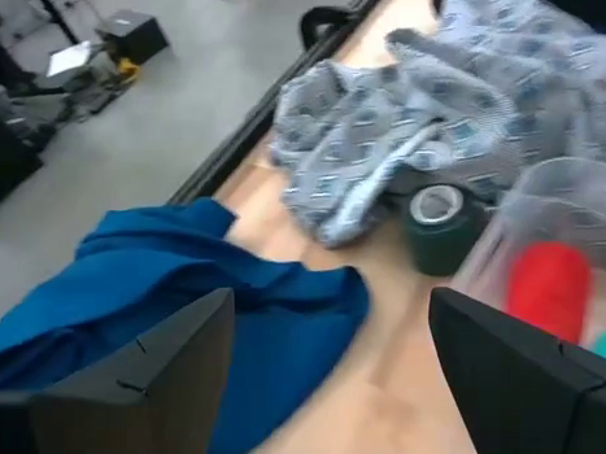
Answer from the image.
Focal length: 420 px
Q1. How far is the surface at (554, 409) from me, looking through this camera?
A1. 0.064 meters.

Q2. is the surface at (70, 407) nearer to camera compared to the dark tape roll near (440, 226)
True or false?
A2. True.

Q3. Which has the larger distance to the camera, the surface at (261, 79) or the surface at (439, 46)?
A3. The surface at (261, 79).

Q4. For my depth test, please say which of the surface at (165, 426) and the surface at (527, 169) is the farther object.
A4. The surface at (527, 169).

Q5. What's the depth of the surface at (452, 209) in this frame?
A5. 0.276 meters.

